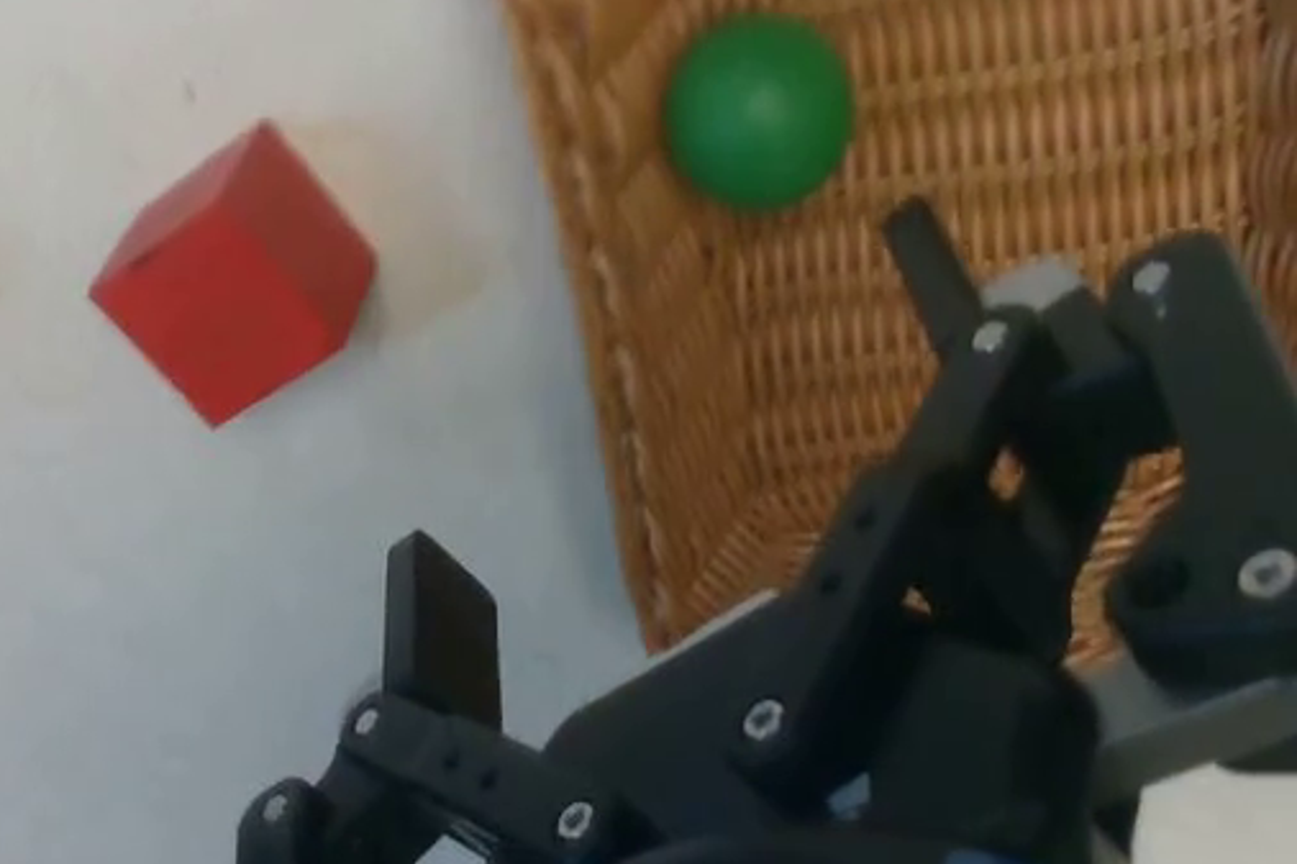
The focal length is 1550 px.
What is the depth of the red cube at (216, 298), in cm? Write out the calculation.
True size ≈ 6.7 cm
Endpoints: (146, 354), (336, 205)
Size in the image = √((336 − 146)² + (354 − 205)²) = 241 px
Distance = focal length × true size ÷ size in the image = 1550 × 6.7 ÷ 241 = 43.1 cm
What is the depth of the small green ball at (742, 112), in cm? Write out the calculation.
True size ≈ 4.2 cm
Endpoints: (665, 112), (852, 112)
Size in the image = 852 − 665 = 187 px
Distance = focal length × true size ÷ size in the image = 1550 × 4.2 ÷ 187 = 34.8 cm
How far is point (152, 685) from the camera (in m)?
0.562
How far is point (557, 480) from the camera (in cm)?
48.1
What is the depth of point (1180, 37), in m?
0.362
